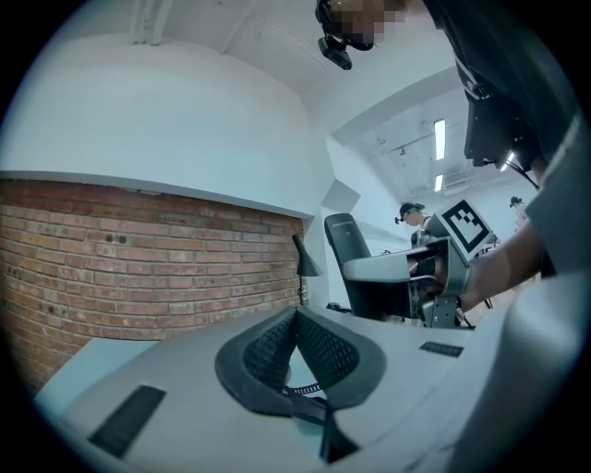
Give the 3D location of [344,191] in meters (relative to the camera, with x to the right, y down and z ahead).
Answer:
(0.379, -0.323, 1.007)

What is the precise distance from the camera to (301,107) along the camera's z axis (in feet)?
4.29

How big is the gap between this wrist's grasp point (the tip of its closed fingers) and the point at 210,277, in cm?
67.6

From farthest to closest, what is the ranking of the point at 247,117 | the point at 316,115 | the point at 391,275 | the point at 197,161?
the point at 316,115, the point at 247,117, the point at 197,161, the point at 391,275

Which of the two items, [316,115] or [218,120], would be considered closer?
[218,120]

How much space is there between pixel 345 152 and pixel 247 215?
104.9 centimetres

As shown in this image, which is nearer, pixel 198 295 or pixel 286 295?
pixel 198 295

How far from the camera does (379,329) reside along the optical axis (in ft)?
0.21

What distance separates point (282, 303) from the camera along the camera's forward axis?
32.82 inches

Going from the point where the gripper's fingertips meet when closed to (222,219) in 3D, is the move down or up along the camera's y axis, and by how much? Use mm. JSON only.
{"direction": "up", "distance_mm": 133}

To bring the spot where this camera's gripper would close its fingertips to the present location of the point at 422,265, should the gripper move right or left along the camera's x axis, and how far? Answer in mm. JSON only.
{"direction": "right", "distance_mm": 127}

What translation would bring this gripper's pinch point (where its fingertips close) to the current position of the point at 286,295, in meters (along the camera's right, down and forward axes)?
(-0.063, 0.349, 0.761)

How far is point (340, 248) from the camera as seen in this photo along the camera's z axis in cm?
18.2

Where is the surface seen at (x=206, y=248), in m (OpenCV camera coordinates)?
(-0.443, 0.071, 0.628)

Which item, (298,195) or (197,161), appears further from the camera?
(298,195)

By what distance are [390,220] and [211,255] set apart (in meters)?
3.12

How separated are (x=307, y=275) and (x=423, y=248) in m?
0.62

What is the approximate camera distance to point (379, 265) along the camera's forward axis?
13.6 cm

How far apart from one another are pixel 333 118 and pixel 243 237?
1.30m

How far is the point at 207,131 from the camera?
58.0 cm

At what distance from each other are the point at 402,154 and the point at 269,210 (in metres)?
3.37

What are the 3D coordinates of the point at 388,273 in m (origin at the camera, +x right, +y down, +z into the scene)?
(0.099, 0.042, 0.129)

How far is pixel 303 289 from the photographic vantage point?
97.8 centimetres

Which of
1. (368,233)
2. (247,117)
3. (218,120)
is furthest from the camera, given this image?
(368,233)

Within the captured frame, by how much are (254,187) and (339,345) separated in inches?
30.24

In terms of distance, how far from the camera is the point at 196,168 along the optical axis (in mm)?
530

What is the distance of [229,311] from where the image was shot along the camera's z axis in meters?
0.63
